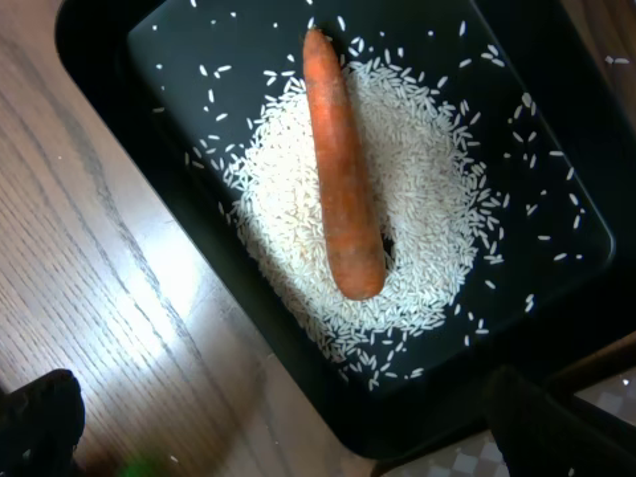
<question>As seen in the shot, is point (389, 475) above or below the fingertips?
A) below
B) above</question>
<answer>A</answer>
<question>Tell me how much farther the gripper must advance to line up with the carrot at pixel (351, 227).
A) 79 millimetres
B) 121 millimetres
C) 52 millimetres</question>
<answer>B</answer>
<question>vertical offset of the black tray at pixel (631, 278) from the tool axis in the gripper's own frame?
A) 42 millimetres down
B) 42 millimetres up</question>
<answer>A</answer>
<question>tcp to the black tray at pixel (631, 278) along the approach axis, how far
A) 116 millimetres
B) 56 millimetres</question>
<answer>A</answer>
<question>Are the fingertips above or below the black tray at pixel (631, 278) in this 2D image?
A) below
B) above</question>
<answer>A</answer>
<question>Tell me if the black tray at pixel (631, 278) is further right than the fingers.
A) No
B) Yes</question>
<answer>B</answer>
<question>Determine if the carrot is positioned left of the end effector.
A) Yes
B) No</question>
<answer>B</answer>
